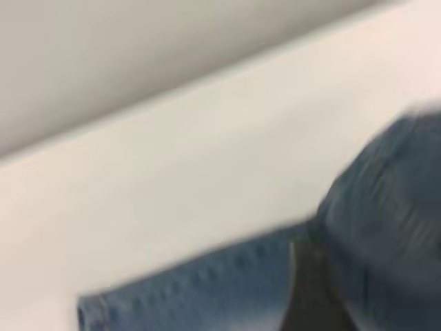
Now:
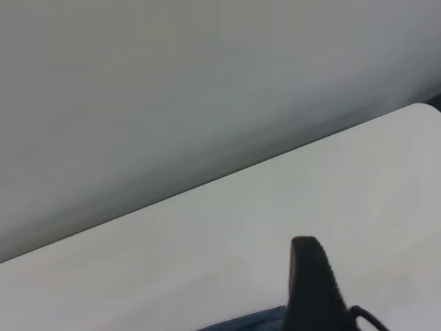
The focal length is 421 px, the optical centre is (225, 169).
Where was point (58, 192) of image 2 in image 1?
[15, 86]
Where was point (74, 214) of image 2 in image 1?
[39, 114]
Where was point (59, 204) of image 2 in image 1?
[19, 101]
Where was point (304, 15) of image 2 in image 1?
out of view
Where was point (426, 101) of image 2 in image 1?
out of view
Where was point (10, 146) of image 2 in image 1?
out of view
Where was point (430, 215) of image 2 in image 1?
out of view
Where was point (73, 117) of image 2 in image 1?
out of view
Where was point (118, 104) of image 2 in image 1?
out of view
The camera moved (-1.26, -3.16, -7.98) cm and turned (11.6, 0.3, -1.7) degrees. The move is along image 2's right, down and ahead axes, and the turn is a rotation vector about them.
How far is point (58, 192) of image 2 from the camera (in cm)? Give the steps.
In image 1: (15, 86)
Lens distortion: small
Corrected for the turn = (15, 86) rotated by (-11.6, -0.3, 1.7) degrees = (18, 166)
Disparity in x = 18 - 58 = -40 px
Pixels from centre = 18 - 225 = -207 px
Depth = (focal length × move right - pixels from centre × move ahead) / disparity = (421 × (-1.26) - (-207) × (-7.98)) / (-40) = (-530.46 - 1651.86) / (-40) = -2182.32 / (-40) = 54.6 cm
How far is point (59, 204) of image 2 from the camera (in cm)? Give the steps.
In image 1: (19, 101)
Lens distortion: small
Corrected for the turn = (19, 101) rotated by (-11.6, -0.3, 1.7) degrees = (20, 181)
Disparity in x = 20 - 59 = -39 px
Pixels from centre = 20 - 225 = -205 px
Depth = (focal length × move right - pixels from centre × move ahead) / disparity = (421 × (-1.26) - (-205) × (-7.98)) / (-39) = (-530.46 - 1635.9) / (-39) = -2166.36 / (-39) = 55.5 cm
